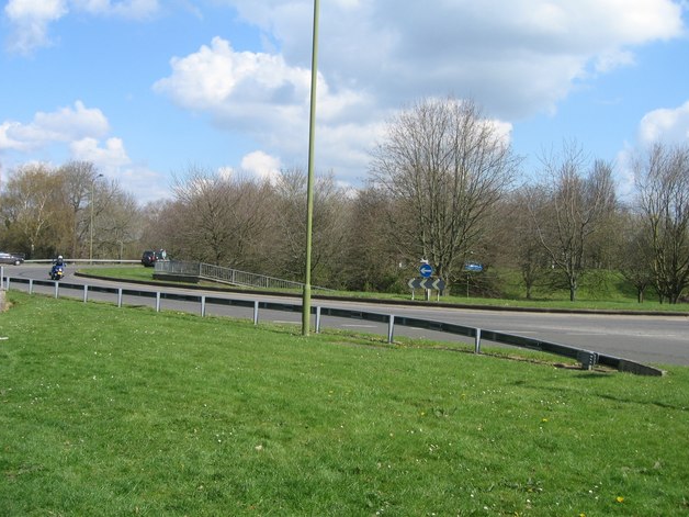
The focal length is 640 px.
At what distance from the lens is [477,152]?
40.0m

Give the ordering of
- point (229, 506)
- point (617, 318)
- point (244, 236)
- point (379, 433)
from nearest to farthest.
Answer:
point (229, 506) < point (379, 433) < point (617, 318) < point (244, 236)

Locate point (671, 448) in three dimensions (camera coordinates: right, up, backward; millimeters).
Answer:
(3085, -1788, -6030)

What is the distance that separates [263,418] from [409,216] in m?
36.1

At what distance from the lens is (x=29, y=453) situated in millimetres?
5409

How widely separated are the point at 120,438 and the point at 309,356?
520cm

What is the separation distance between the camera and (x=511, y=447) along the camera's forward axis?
5.92m

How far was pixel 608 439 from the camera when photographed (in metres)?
6.28

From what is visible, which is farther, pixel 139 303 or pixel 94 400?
pixel 139 303

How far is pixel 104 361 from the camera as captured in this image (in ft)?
30.4

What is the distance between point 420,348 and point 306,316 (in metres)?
2.74

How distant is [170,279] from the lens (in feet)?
145

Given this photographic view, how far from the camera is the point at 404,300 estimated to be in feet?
95.4

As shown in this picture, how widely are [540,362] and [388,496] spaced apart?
804 centimetres

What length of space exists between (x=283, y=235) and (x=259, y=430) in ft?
157

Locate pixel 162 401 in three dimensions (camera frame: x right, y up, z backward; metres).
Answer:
(-2.04, -1.60, -7.16)

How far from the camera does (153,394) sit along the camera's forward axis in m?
7.45

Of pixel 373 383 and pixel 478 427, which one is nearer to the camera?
pixel 478 427

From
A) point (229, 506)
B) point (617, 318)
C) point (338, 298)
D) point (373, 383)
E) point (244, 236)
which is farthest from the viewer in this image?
point (244, 236)

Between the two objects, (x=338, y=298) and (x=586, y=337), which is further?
(x=338, y=298)

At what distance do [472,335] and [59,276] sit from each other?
37.0 meters

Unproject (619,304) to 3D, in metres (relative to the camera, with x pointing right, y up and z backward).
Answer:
(12.45, -2.09, -28.98)

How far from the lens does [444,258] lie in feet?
137
